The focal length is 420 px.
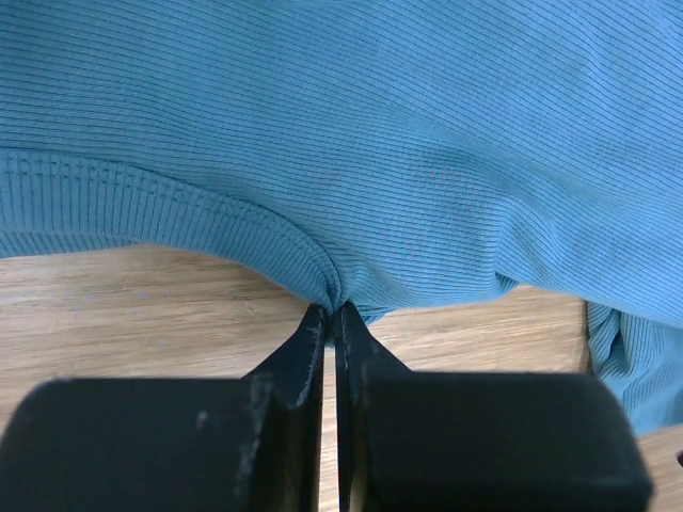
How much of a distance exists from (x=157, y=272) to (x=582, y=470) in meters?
0.12

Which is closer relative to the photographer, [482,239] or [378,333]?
[482,239]

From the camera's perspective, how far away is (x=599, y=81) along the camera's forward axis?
0.394 feet

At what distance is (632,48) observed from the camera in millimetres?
119

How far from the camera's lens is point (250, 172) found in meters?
0.11

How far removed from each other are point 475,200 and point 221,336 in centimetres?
9.5

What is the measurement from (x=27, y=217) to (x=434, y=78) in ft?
0.36

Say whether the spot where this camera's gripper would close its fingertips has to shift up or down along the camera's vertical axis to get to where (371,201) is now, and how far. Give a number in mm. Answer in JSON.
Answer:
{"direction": "up", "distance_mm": 35}

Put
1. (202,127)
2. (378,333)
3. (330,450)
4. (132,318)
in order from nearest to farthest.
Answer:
(330,450)
(202,127)
(132,318)
(378,333)

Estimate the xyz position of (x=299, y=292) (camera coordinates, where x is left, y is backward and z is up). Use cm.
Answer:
(1.4, -13.2, -1.1)

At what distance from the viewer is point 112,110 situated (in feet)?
0.33

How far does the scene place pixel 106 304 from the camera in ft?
0.42

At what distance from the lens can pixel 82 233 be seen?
10.8 centimetres

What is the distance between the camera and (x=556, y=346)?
205mm

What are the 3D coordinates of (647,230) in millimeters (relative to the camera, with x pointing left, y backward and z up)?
(-109, -148, 10)

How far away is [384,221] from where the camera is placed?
125mm

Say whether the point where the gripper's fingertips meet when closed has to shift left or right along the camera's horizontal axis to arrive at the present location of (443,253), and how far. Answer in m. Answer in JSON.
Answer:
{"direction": "right", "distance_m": 0.035}

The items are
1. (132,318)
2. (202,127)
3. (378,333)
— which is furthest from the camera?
(378,333)

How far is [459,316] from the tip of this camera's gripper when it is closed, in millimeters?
60

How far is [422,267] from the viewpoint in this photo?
0.13 m

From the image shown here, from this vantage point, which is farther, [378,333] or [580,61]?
[378,333]

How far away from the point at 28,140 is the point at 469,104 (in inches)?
4.43

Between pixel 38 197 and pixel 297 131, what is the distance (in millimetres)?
66

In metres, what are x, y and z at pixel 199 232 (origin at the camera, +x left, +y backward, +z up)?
(0.040, -0.117, 0.007)

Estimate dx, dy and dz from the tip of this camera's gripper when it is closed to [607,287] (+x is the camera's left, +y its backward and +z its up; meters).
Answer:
(-0.101, -0.004, 0.008)

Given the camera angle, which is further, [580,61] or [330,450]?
[580,61]

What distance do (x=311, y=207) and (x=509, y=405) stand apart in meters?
0.09
